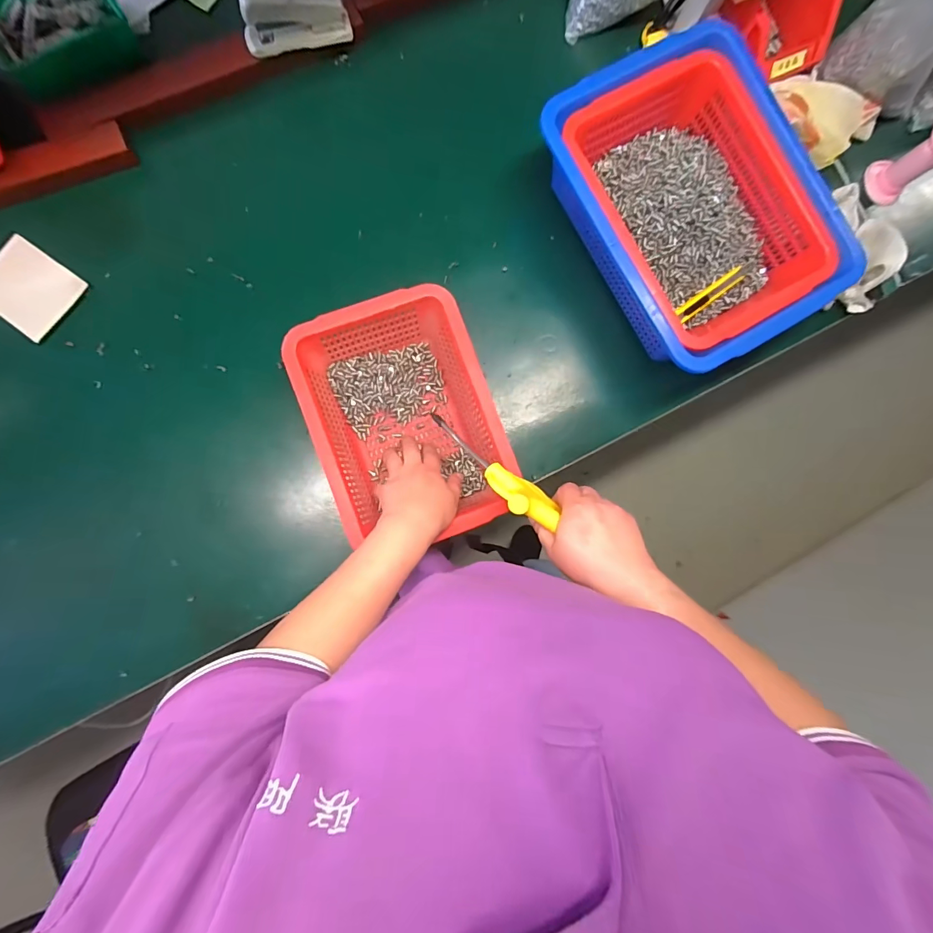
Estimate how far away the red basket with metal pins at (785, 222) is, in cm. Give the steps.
Endpoints: (631, 80), (769, 317)
Actual size ≈ 32.3 cm
Size in pixels = sqrt((769 - 631)^2 + (317 - 80)^2) = 274 px
Focal length ≈ 440 px
Depth = focal length * actual size / size in pixels = 440 * 32.3 / 274 = 51.9 cm
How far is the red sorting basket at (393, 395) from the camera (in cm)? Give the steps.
Endpoints: (359, 302), (446, 537)
Actual size ≈ 29.5 cm
Size in pixels = sqrt((446 - 359)^2 + (537 - 302)^2) = 251 px
Depth = focal length * actual size / size in pixels = 440 * 29.5 / 251 = 51.7 cm
